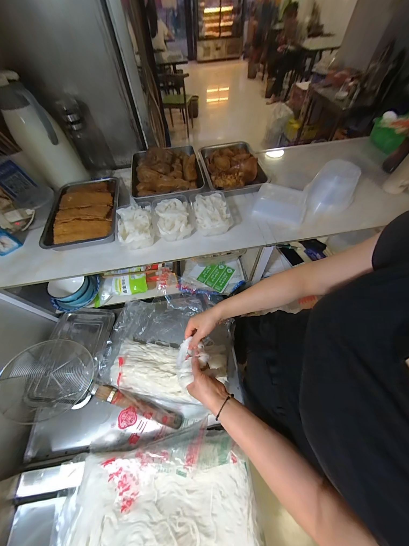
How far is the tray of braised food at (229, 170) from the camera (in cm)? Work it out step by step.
Edges: (205, 174), (266, 174)
Physical size ≈ 23.0 cm
Size in pixels = 266 - 205 = 61 px
Focal length ≈ 190 px
Depth = focal length · physical size / size in pixels = 190 · 23.0 / 61 = 71.6 cm
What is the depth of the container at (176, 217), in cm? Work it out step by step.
Edges: (174, 198), (174, 241)
Physical size ≈ 13.3 cm
Size in pixels = 241 - 198 = 43 px
Depth = focal length · physical size / size in pixels = 190 · 13.3 / 43 = 58.8 cm
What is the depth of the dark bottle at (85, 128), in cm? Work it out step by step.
Edges: (65, 95), (104, 170)
Physical size ≈ 30.0 cm
Size in pixels = √((104 - 65)² + (170 - 95)²) = 85 px
Depth = focal length · physical size / size in pixels = 190 · 30.0 / 85 = 67.1 cm
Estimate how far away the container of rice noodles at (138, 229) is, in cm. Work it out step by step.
Edges: (135, 204), (135, 249)
Physical size ≈ 13.9 cm
Size in pixels = 249 - 204 = 45 px
Depth = focal length · physical size / size in pixels = 190 · 13.9 / 45 = 58.7 cm
